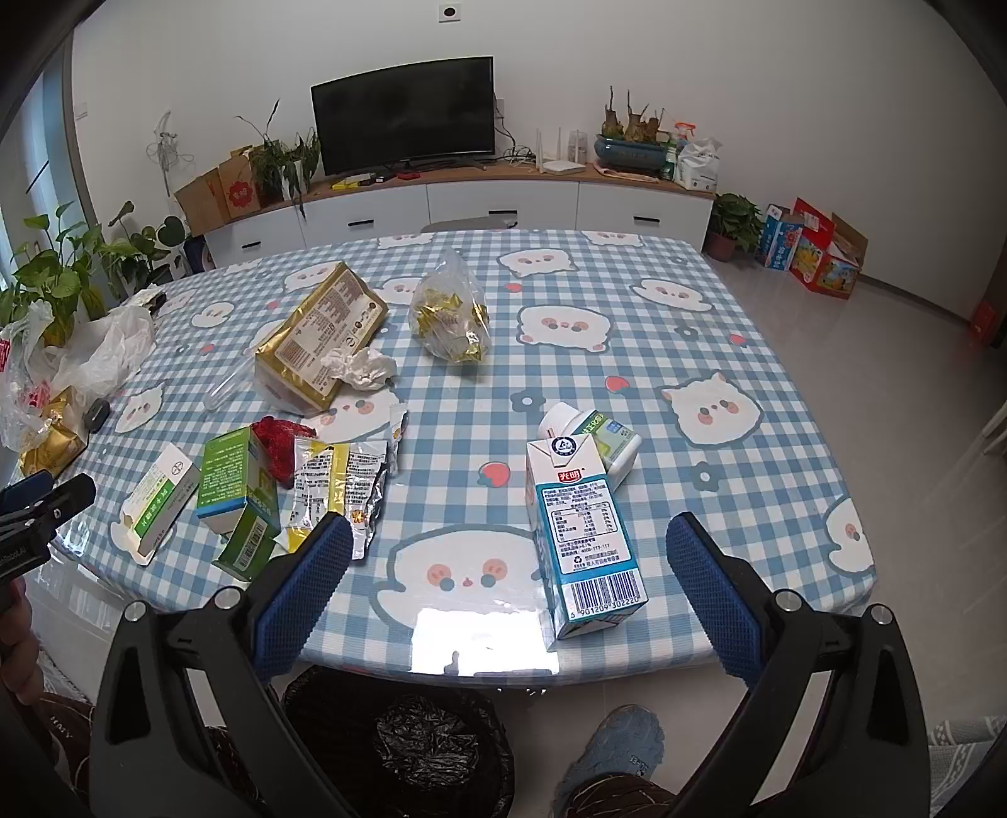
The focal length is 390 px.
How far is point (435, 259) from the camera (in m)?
0.523
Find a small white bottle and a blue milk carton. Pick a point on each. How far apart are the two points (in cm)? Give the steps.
Small white bottle: at (617, 441), depth ≈ 25.6 cm
Blue milk carton: at (585, 555), depth ≈ 18.0 cm
Offset in the image plane ≈ 6.1 cm
Depth offset = 25.6 − 18.0 = 7.6 cm
Distance = √(offset in the image plane² + depth offset²) = √(6.1² + 7.6²) = 9.7 cm
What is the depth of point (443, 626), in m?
0.213
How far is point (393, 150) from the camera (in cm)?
124.9
